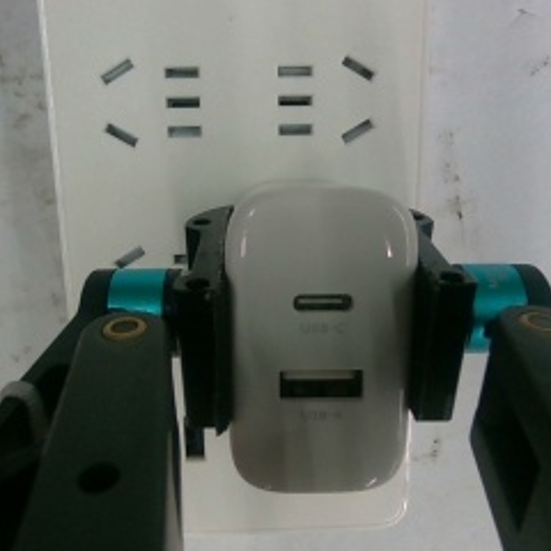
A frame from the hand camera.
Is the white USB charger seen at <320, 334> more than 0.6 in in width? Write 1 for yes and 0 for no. 1
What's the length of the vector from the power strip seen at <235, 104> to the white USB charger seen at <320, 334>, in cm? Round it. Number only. 6
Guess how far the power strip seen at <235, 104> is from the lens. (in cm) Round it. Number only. 11
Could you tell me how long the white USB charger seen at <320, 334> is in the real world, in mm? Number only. 59
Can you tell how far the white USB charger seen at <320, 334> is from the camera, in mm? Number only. 91
